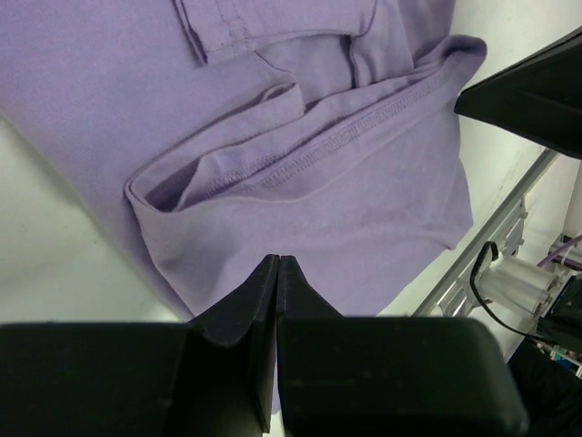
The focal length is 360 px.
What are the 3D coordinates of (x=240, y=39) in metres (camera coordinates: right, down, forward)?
(-0.021, -0.072, 0.139)

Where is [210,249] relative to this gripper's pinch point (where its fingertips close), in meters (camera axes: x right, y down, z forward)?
(-0.032, -0.004, 0.013)

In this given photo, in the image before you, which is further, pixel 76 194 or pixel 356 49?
pixel 356 49

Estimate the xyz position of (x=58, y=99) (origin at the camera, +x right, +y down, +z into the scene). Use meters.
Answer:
(-0.075, -0.040, 0.113)

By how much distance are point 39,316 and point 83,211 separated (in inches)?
1.85

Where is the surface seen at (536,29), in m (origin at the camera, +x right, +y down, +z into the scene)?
(0.226, -0.180, 0.327)

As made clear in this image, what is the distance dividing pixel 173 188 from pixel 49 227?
47 millimetres

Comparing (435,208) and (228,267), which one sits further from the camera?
(435,208)

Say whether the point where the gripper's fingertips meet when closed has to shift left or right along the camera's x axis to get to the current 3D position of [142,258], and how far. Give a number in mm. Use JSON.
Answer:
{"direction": "left", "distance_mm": 59}

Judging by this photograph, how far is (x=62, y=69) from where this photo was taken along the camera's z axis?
112 mm

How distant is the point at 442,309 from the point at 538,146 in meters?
0.253

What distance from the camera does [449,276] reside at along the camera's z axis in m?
0.427

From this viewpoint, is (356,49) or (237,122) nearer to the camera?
(237,122)

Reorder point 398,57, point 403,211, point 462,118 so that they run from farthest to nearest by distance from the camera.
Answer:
point 462,118
point 403,211
point 398,57

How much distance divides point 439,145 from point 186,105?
176 mm

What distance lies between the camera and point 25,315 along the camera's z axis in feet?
0.453

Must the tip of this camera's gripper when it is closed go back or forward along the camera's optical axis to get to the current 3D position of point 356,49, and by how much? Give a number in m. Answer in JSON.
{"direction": "forward", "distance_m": 0.035}

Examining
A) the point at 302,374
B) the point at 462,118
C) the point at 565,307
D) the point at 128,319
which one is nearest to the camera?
the point at 302,374

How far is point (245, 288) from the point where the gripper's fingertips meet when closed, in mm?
45

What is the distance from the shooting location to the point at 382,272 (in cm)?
26.4

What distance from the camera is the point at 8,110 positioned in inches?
4.17

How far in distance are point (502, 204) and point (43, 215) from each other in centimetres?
48.6

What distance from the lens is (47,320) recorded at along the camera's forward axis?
0.144 meters

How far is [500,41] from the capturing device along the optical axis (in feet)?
0.954

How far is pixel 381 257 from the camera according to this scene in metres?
0.255

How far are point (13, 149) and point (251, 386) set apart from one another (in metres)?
0.114

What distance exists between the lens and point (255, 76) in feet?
0.522
